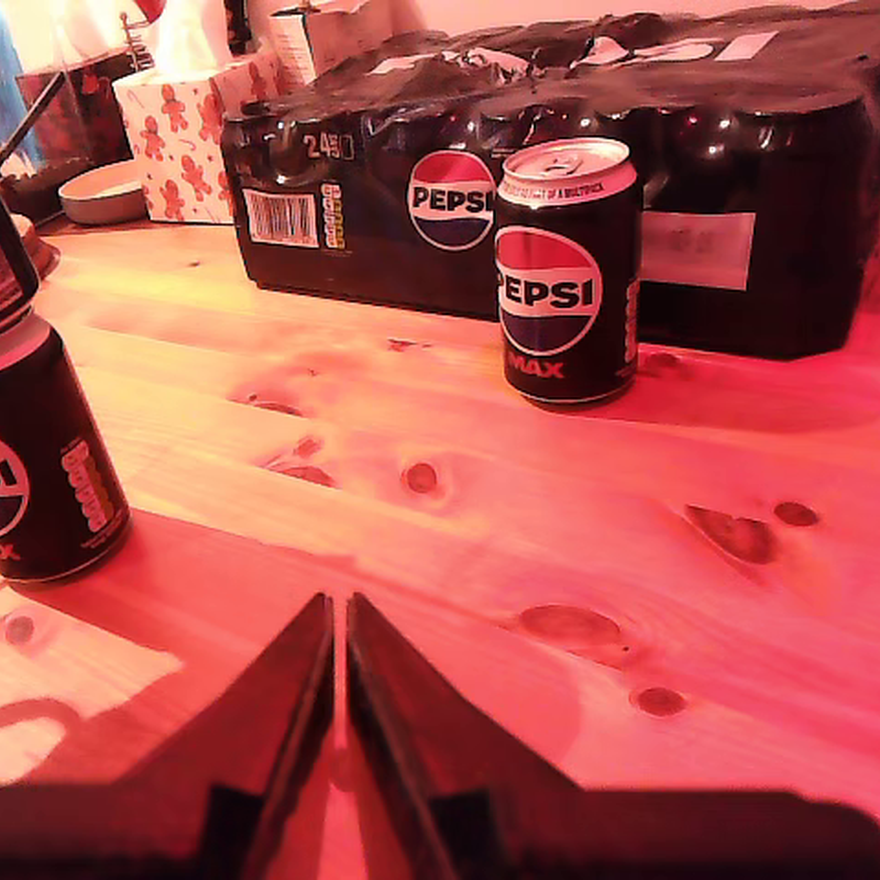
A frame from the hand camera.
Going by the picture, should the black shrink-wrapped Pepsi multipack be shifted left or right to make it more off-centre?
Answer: right
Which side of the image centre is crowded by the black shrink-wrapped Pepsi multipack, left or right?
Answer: right
